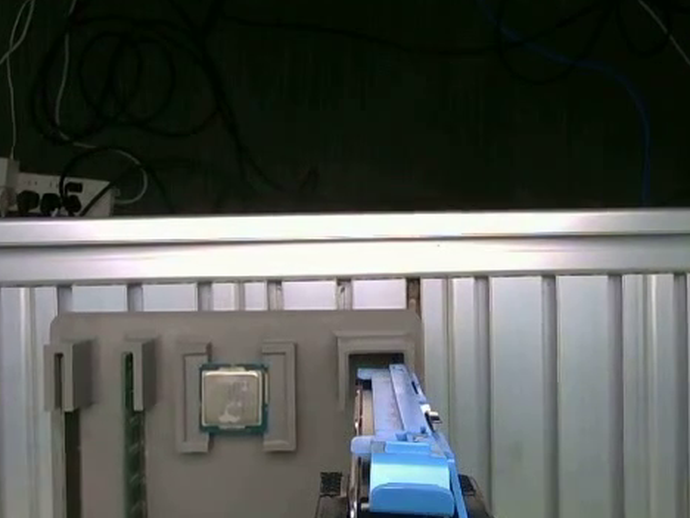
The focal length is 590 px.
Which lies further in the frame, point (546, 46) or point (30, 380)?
point (546, 46)

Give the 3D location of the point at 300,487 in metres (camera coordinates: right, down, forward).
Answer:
(-0.025, 0.128, 0.323)

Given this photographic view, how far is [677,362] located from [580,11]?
1056 millimetres

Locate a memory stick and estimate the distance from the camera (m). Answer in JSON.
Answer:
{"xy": [133, 456], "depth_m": 0.312}

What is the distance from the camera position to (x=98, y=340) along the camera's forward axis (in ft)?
1.064

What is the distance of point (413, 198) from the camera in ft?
3.872

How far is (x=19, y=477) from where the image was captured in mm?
335

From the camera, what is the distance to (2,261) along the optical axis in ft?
1.103

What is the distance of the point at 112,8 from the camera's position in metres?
1.182

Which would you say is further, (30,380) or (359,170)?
(359,170)

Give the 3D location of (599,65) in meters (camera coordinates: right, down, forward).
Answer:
(0.524, -0.398, 1.183)

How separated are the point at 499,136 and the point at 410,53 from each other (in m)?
0.245

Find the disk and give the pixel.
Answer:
(395,425)

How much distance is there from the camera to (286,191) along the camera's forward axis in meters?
1.176

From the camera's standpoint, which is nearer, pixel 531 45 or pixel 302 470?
pixel 302 470

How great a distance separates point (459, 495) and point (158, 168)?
1.149 m

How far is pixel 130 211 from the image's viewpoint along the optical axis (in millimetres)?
1173

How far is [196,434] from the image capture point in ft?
1.039

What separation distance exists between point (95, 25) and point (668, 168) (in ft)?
3.947

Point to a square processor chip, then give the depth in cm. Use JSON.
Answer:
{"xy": [232, 399], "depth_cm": 31.3}
